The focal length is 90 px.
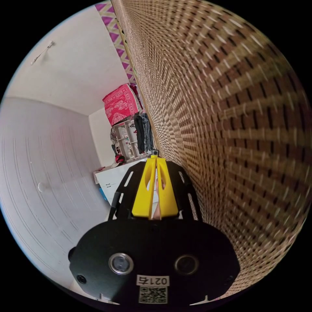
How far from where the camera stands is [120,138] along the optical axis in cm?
264.5

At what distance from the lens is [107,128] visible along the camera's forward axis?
2684 mm

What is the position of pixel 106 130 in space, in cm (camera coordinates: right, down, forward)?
(-166.6, -98.7, 268.9)

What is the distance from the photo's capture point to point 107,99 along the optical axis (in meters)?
2.07

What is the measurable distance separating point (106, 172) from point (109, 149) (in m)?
0.86

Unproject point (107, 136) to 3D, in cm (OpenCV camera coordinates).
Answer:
(-163.4, -75.3, 273.8)

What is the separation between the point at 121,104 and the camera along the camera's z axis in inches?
81.88

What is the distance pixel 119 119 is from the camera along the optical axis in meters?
2.25

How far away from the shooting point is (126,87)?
186.8cm

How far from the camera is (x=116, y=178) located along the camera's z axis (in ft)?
7.88

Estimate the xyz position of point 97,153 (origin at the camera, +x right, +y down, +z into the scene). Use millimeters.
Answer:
(-2105, -247, 2843)

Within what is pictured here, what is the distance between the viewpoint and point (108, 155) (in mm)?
2860

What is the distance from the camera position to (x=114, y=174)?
2.37m

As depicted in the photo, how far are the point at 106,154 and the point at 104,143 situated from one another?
38.2cm
